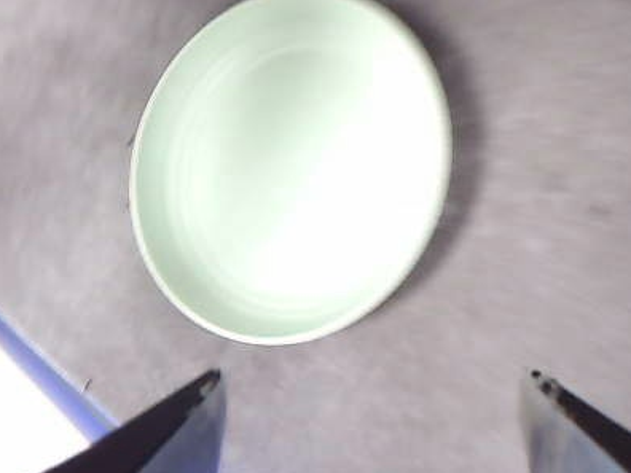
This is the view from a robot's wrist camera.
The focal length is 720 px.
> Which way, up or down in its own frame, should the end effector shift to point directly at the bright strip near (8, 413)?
Go down.
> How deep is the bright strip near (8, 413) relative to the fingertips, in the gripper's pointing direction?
29.2 cm from the fingertips.
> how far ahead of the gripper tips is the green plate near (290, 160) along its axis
Close to 29.2 cm.
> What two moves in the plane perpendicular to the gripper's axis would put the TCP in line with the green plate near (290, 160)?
It's 5.4 cm left and 3.0 cm down.
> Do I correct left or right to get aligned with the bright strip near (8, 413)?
Left, that's it.
